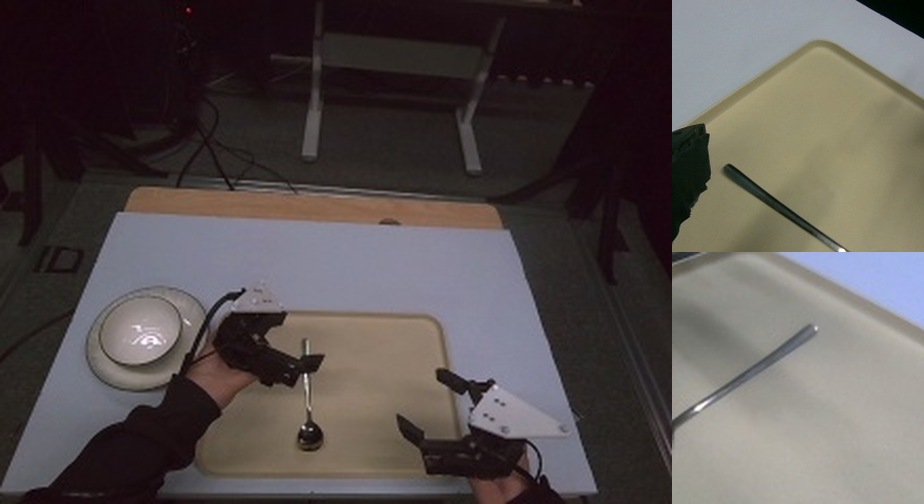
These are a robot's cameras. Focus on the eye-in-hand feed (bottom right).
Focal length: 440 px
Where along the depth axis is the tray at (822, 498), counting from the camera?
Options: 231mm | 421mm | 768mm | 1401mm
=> 231mm
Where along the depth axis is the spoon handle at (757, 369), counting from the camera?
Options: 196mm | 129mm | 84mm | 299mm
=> 299mm
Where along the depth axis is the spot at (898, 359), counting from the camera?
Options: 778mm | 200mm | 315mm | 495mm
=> 315mm
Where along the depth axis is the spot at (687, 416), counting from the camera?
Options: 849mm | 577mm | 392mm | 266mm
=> 266mm
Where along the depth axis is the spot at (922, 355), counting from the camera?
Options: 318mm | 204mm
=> 318mm
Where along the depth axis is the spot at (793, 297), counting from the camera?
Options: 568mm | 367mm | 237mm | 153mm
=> 367mm
